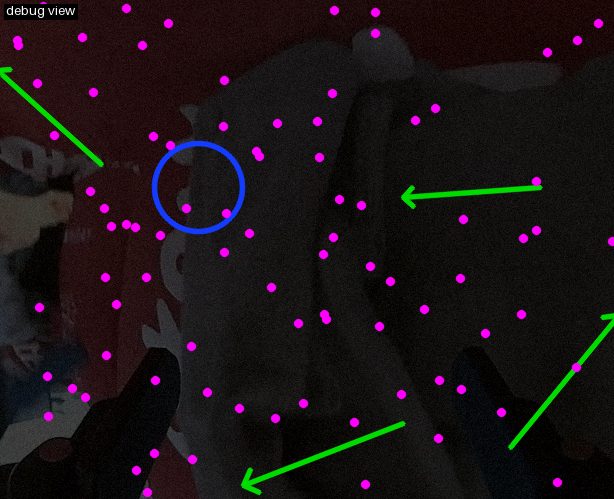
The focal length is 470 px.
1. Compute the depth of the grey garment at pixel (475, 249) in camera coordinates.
Somewhere near 16.4 cm.
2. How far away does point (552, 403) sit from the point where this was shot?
Estimated at 13.2 cm.
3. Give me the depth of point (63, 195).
It's about 84.4 cm away.
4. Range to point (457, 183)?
About 17.2 cm from the camera.
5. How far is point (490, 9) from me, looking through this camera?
Close to 17.9 cm.
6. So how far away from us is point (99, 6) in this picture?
Roughly 24.8 cm.
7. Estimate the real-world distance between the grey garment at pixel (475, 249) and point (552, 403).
Estimated: 6.3 cm.
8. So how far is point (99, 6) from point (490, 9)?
Somewhere around 23.3 cm.
